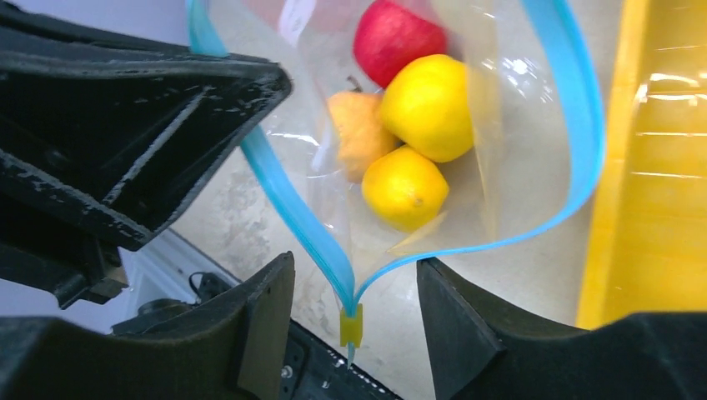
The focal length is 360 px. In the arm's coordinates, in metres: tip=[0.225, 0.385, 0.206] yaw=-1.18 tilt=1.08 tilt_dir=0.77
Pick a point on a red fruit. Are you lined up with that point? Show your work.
Red fruit: at (398, 37)
Going straight down, the gripper lands at: (484, 263)
Offset right in the image ≈ -0.027 m
Offset up in the image ≈ 0.163 m
Image right, in the arm's axes = (cos(yaw), sin(yaw)) = (cos(-1.18), sin(-1.18)) = (0.381, -0.925)
Image up, in the arm's axes = (-sin(yaw), cos(yaw)) = (0.925, 0.381)
Move = offset right * image right + offset up * image up = -0.027 * (0.381, -0.925) + 0.163 * (0.925, 0.381) = (0.140, 0.087) m
Target = tip + move = (0.225, 0.385) + (0.140, 0.087) = (0.365, 0.472) m
Distance to move = sqrt(0.140^2 + 0.087^2) = 0.165 m
Lined up (within 0.02 m)? 0.165 >= 0.02, so no
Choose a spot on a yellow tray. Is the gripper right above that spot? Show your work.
Yellow tray: at (646, 257)
Going straight down, the gripper lands at: (484, 263)
Offset right in the image ≈ 0.108 m
Offset up in the image ≈ 0.003 m
Image right, in the arm's axes = (cos(yaw), sin(yaw)) = (cos(-1.18), sin(-1.18)) = (0.381, -0.925)
Image up, in the arm's axes = (-sin(yaw), cos(yaw)) = (0.925, 0.381)
Move = offset right * image right + offset up * image up = 0.108 * (0.381, -0.925) + 0.003 * (0.925, 0.381) = (0.044, -0.099) m
Target = tip + move = (0.225, 0.385) + (0.044, -0.099) = (0.269, 0.286) m
Distance to move = sqrt(0.044^2 + (-0.099)^2) = 0.108 m
Lined up (within 0.02 m)? 0.108 >= 0.02, so no
